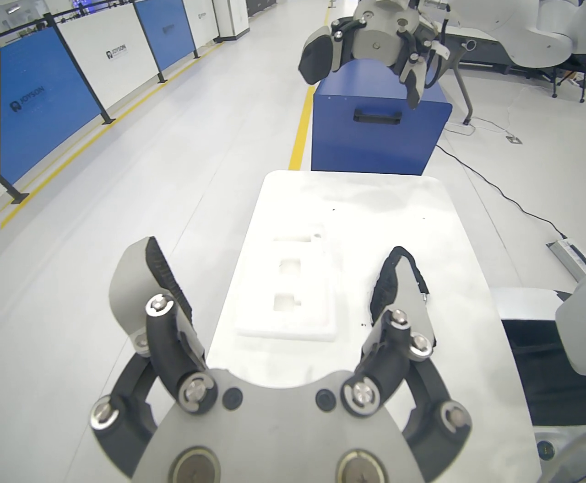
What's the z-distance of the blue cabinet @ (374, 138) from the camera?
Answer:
Approximately 0.71 m.
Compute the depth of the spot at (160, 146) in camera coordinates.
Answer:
I'd estimate 2.22 m.
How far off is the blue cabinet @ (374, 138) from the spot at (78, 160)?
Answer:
Somewhere around 3.00 m.
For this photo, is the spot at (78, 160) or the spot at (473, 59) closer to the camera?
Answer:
the spot at (78, 160)
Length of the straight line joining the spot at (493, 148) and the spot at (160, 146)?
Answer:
Close to 3.19 m.
